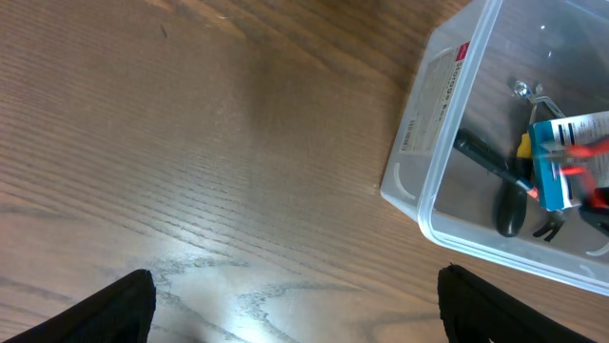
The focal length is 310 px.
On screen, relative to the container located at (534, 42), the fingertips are lower.
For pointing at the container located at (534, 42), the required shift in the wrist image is up.
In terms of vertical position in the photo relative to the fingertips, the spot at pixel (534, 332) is further down.
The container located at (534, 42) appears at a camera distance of 11.7 in.
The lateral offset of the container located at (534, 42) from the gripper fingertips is 8.7 in to the right.
